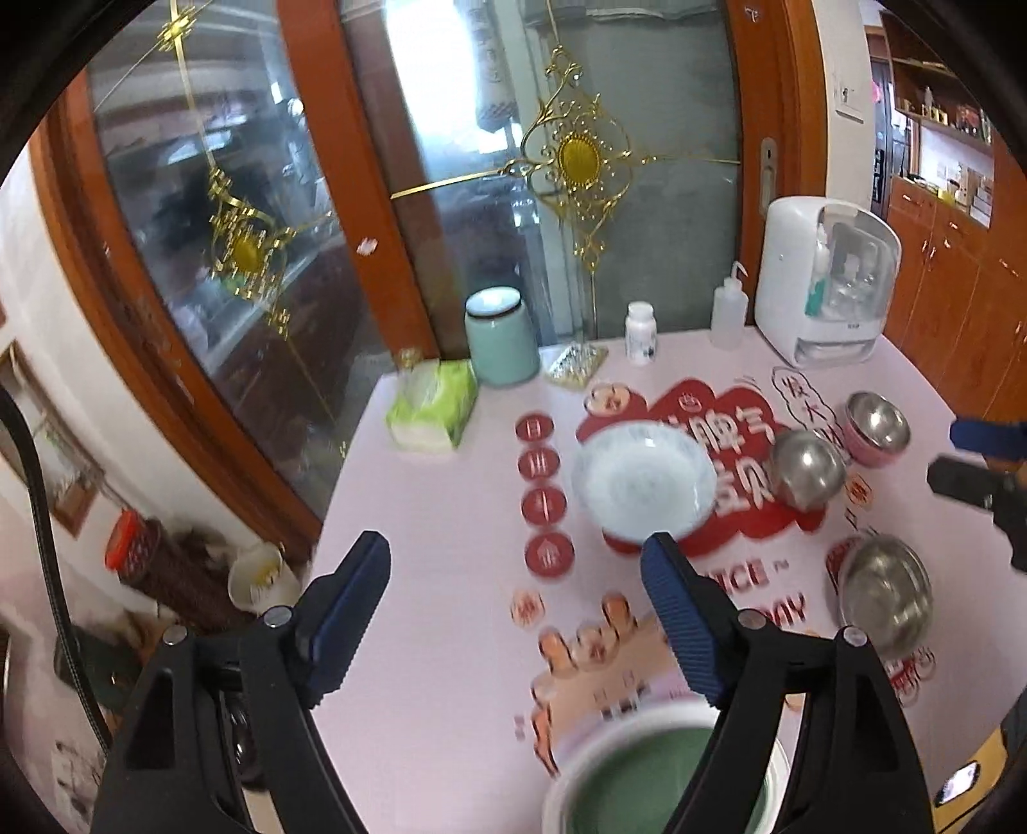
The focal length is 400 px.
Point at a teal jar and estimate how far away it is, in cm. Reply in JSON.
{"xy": [501, 337], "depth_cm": 58.5}
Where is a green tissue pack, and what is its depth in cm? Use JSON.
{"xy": [433, 407], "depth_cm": 55.6}
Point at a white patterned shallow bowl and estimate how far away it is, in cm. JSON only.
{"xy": [642, 482], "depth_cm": 46.9}
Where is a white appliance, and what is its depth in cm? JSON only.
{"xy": [824, 281], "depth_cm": 45.9}
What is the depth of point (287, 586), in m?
1.168
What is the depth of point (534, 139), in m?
0.476
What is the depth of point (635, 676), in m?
0.318
